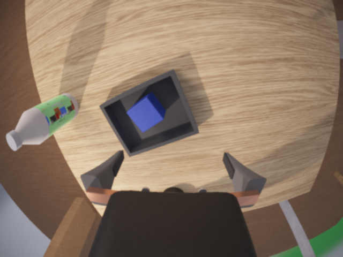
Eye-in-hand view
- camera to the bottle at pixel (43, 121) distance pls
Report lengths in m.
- Its depth is about 0.205 m.
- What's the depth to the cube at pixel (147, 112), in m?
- Estimated at 0.257 m.
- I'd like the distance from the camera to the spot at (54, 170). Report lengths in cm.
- Roughly 157.8 cm from the viewpoint.
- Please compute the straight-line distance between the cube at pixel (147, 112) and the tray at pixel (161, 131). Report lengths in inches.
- I'd say 2.9 in.
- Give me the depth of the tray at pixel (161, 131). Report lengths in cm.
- Its depth is about 32.0 cm.
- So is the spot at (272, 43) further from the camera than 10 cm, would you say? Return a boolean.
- true
